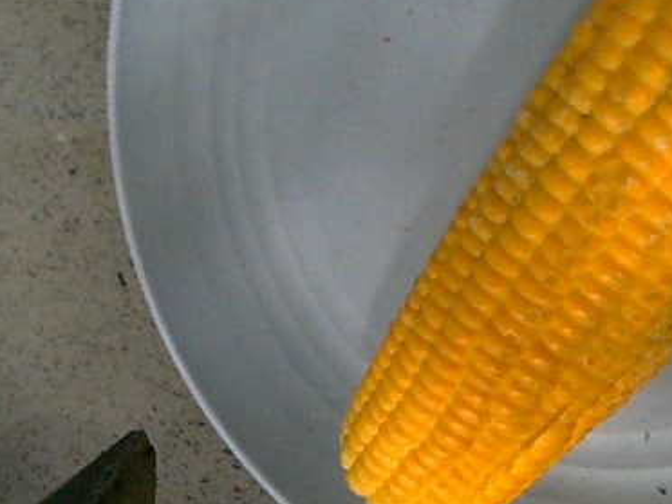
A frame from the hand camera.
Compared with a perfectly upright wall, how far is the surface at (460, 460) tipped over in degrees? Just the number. 67
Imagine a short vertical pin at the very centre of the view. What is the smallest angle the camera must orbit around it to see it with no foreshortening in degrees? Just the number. 57
